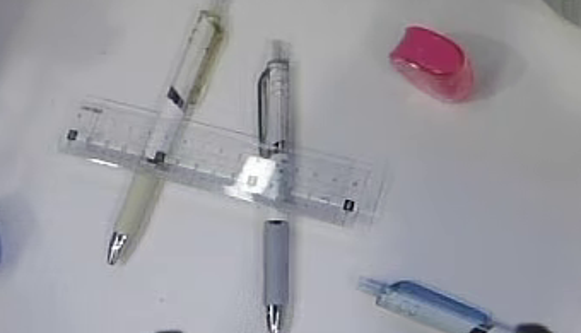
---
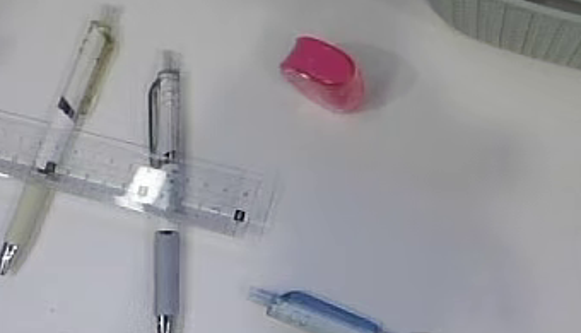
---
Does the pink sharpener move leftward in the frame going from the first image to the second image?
yes

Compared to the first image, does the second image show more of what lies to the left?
no

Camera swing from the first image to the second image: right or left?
right

